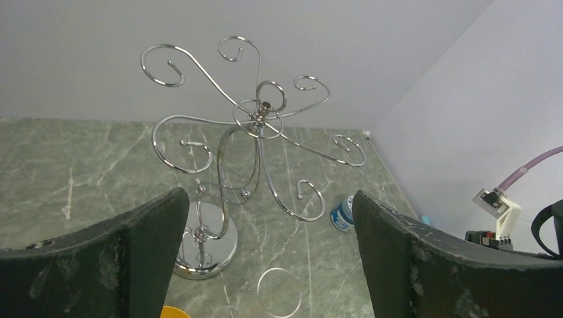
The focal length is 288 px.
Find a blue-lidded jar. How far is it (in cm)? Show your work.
Position in the image: (343, 215)
Endpoints: (341, 202), (342, 232)
Size in pixels = sqrt((342 - 341)^2 + (232 - 202)^2) = 30 px
Actual size ≈ 7.4 cm
Depth = focal length * actual size / size in pixels = 288 * 7.4 / 30 = 71.0 cm
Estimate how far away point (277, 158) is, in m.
0.748
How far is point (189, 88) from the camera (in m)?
0.622
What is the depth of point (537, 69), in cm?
63.3
